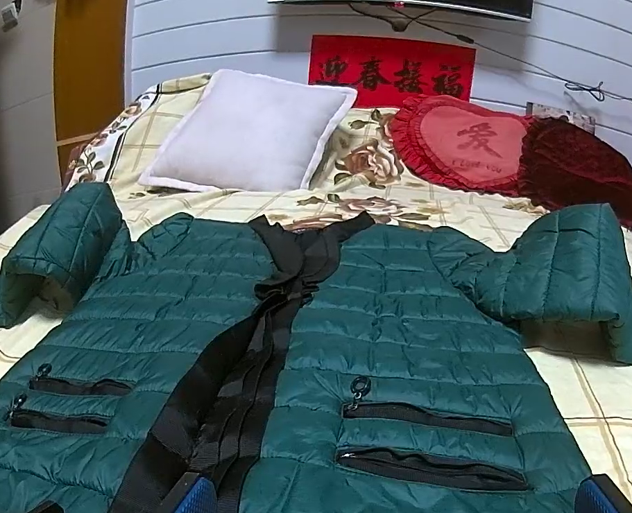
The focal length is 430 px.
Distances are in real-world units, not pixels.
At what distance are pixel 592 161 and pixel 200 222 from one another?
1.15 metres

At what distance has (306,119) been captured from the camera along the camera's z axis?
99.9cm

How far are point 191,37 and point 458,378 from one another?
4.451 feet

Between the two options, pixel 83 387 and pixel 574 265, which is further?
pixel 574 265

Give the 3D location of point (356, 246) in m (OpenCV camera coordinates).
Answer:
(0.049, -0.012, 0.525)

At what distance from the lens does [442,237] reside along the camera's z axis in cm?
53.3

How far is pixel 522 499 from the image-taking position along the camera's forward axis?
0.18 metres

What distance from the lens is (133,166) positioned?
1.07 metres

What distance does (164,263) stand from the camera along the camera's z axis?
0.48 metres

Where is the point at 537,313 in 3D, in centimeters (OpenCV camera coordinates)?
(19.0, 4.4, 33.4)

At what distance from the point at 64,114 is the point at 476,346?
1.62 m

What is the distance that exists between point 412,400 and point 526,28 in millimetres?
1281

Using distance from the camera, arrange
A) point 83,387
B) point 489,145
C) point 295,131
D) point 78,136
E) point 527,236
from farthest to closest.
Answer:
point 78,136 > point 489,145 > point 295,131 > point 527,236 > point 83,387

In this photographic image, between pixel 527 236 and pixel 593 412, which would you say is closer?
pixel 593 412

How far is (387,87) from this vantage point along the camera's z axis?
1241 mm

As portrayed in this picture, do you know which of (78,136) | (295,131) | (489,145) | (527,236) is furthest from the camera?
(78,136)

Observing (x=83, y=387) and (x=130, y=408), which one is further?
(x=83, y=387)

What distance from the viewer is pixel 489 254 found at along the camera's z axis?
1.531 feet

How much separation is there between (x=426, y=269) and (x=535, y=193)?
2.508 ft

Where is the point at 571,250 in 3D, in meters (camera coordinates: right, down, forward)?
(0.236, -0.015, 0.353)

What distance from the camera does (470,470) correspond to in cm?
20.6

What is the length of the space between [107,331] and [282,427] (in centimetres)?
20.8

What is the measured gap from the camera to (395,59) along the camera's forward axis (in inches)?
47.42
